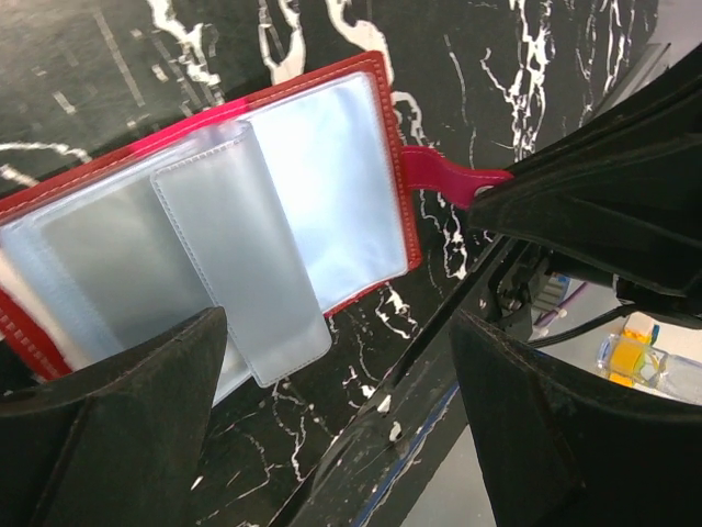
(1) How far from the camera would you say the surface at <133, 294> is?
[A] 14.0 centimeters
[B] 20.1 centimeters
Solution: A
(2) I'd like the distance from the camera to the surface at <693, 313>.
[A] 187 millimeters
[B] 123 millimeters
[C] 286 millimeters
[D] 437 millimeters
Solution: C
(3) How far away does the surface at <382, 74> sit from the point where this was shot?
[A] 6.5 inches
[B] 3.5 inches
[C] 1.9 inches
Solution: A
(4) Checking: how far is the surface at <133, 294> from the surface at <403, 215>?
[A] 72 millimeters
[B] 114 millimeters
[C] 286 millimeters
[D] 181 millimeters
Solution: B
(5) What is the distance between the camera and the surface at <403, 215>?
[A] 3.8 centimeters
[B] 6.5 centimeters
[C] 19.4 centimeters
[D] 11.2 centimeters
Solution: C
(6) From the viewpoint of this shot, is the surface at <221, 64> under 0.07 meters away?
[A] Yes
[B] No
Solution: B
